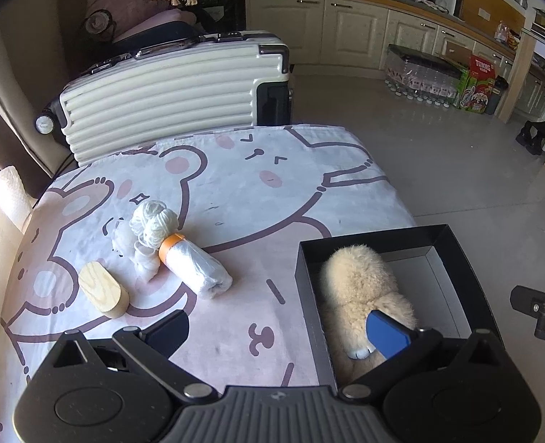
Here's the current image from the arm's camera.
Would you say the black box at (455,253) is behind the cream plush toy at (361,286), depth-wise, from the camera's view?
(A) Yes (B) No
A
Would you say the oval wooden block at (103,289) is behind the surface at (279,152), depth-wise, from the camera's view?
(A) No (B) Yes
A
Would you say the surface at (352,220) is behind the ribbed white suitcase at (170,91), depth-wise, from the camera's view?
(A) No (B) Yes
A
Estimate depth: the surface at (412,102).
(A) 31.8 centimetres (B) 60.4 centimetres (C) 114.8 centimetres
C
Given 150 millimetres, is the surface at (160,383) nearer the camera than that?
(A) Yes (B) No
A
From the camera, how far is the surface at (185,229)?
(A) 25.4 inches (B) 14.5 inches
B
